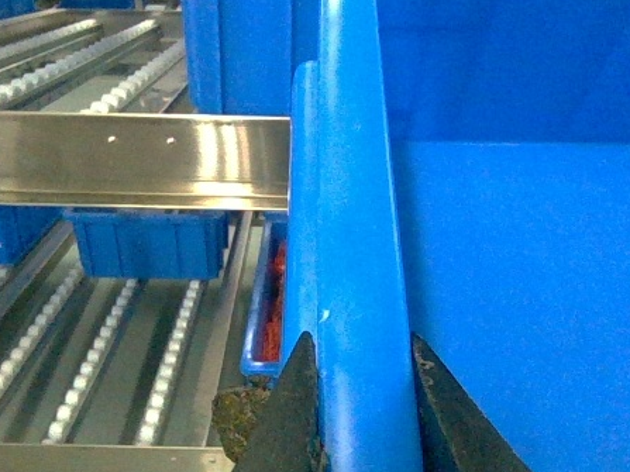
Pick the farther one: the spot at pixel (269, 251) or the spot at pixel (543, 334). The spot at pixel (269, 251) is the more distant one.
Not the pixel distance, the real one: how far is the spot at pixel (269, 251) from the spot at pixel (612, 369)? Roughly 0.921 m.
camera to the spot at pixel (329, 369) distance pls Looks like 0.086 m.
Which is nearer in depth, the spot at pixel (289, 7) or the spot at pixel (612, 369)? Pretty sure it's the spot at pixel (612, 369).
